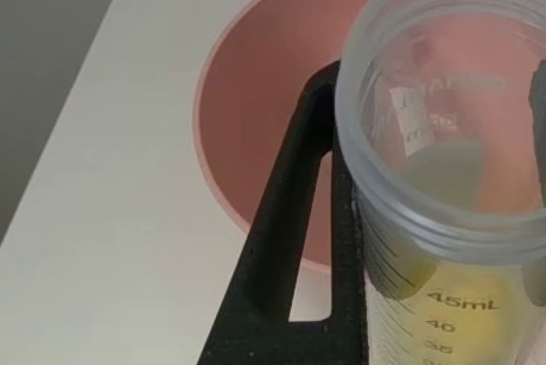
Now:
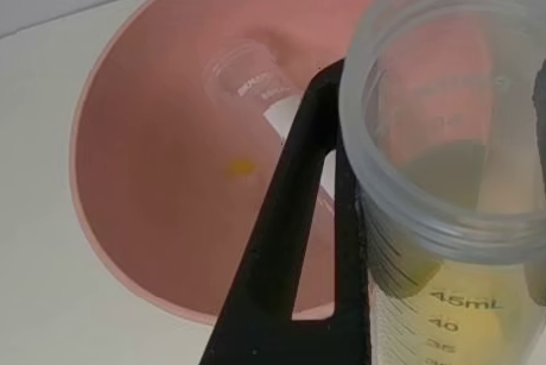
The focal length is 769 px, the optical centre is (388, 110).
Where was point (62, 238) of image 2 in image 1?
[158, 132]
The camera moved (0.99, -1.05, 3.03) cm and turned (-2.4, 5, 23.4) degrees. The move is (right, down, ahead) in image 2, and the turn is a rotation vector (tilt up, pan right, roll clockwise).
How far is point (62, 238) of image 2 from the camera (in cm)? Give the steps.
Match in image 1: (158, 132)
Lens distortion: small
With the camera's turn undone = (158, 132) rotated by (2.4, -5, -23.4) degrees = (108, 207)
Disparity in x = 108 - 62 = 46 px
Pixels from centre = 108 - 388 = -280 px
Depth = (focal length × move right - pixels from centre × move ahead) / disparity = (769 × 0.99 - (-280) × 3.03) / 46 = (761.31 - (-848.4)) / 46 = 1609.71 / 46 = 35.0 cm
